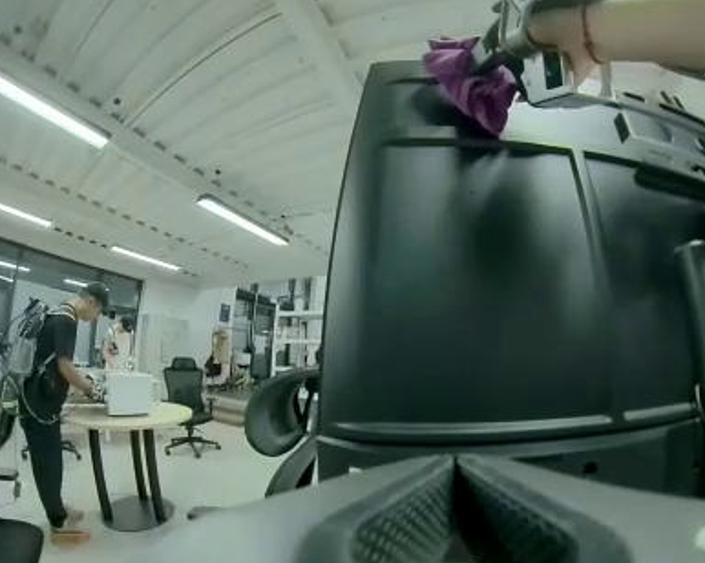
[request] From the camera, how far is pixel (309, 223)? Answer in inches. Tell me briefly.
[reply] Its depth is about 141.6 in.
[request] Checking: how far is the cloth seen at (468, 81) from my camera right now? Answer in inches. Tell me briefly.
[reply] That's 10.9 in.
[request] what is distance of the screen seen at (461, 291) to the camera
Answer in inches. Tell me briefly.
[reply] It's 9.6 in away.
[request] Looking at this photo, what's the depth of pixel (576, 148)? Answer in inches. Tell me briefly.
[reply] Estimated at 10.2 in.
